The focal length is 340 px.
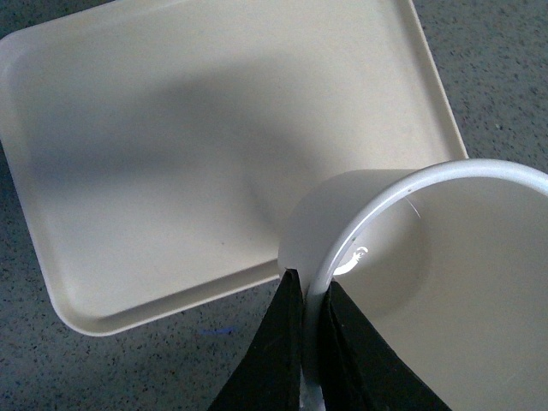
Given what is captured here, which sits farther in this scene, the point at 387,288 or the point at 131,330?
the point at 131,330

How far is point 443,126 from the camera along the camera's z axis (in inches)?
9.11

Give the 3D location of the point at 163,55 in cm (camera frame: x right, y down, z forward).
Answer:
(-7.5, -10.6, 23.1)

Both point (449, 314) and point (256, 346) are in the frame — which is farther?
point (449, 314)

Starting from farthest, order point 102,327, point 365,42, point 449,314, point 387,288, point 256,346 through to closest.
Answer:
point 365,42, point 102,327, point 387,288, point 449,314, point 256,346

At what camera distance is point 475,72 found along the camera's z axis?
0.239 m

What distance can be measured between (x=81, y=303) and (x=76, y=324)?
0.013 metres

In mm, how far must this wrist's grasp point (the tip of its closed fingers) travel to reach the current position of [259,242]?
122

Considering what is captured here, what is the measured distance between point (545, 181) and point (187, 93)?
206mm

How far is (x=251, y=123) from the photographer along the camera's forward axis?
23.1cm

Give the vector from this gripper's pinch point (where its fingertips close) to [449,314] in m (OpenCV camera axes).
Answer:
(0.068, 0.024, 0.046)

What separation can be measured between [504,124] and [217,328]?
24.1 centimetres

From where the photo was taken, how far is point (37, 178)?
22.2cm

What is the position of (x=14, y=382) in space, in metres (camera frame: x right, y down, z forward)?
(-0.163, 0.109, 0.214)

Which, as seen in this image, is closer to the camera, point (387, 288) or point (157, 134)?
point (387, 288)

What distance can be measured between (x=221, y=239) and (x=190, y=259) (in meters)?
0.024

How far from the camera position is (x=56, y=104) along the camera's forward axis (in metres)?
0.226

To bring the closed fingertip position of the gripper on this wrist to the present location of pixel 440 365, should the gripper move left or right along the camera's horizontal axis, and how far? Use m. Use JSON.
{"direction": "right", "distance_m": 0.058}

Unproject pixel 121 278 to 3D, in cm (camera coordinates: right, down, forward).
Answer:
(-9.8, 4.4, 21.9)

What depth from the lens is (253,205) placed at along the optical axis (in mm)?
225

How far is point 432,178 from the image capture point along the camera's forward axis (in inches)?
3.16

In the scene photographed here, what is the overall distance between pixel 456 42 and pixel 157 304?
0.274 m

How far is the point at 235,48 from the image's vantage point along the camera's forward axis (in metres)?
0.235

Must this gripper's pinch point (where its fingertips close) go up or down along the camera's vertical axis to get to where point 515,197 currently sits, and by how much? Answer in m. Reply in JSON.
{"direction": "up", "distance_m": 0.025}

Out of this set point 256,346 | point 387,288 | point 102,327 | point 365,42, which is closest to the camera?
point 256,346

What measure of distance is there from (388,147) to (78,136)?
0.208 meters

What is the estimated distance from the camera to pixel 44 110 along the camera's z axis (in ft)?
0.741
